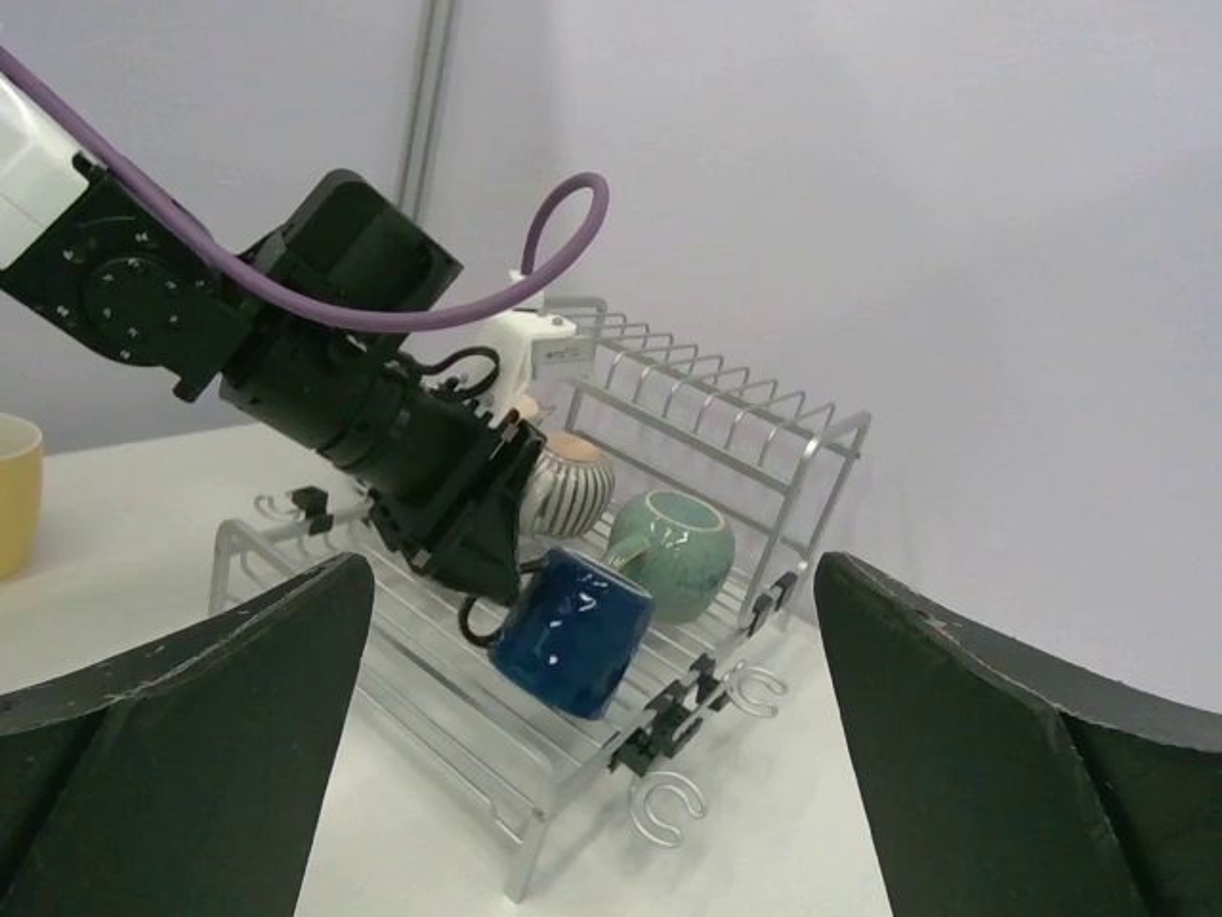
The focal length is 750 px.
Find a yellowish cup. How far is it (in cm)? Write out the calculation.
Position in the image: (16, 488)
Opposite edges: (21, 419), (21, 566)
Apparent size = 566 − 419 = 147 px
Real size ≈ 10.5 cm
Depth = focal length × real size ÷ apparent size = 750 × 10.5 ÷ 147 = 53.6 cm
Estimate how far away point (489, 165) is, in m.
0.90
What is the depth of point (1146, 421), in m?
0.60
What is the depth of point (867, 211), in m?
0.68
